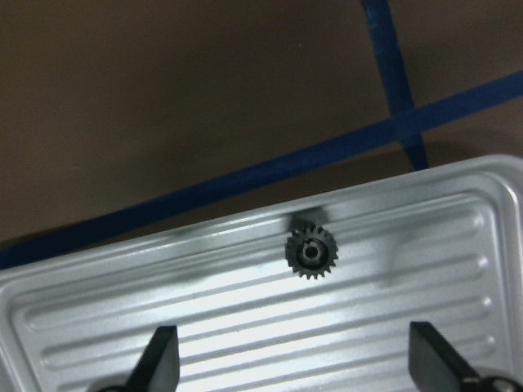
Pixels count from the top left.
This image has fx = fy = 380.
Q: Looking at the picture, what's the actual width of the small black gear seen at x=311, y=248? I need it in cm. No need to be exact. Format: JSON
A: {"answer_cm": 2}
Q: Tell me the distance from the viewpoint to the small black gear seen at x=311, y=248. I need it in cm. No need to be exact. Format: JSON
A: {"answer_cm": 16}
